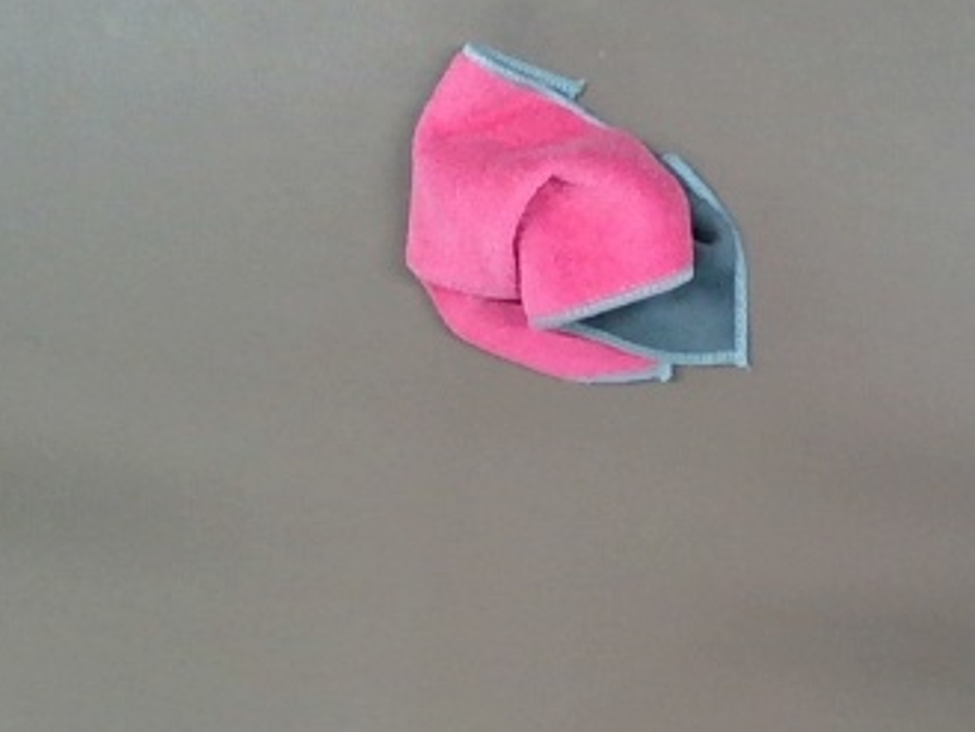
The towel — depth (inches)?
20.7
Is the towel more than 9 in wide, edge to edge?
nope
